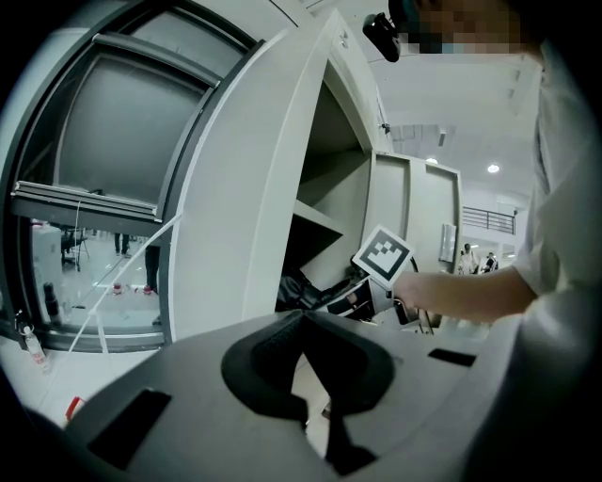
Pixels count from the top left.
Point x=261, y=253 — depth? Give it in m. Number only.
0.092
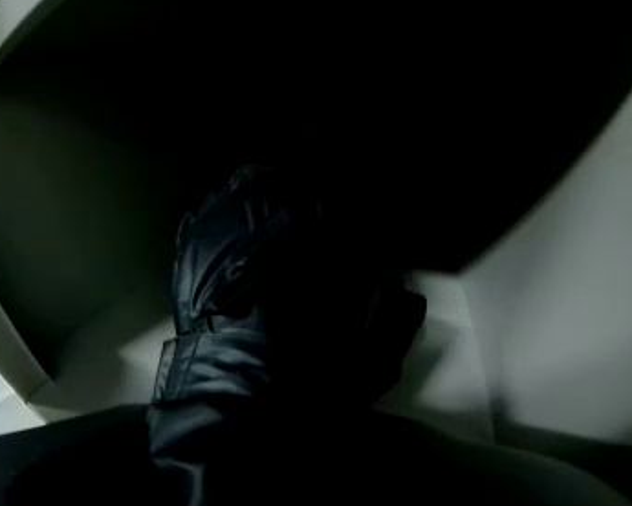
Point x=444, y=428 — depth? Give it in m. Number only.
0.127
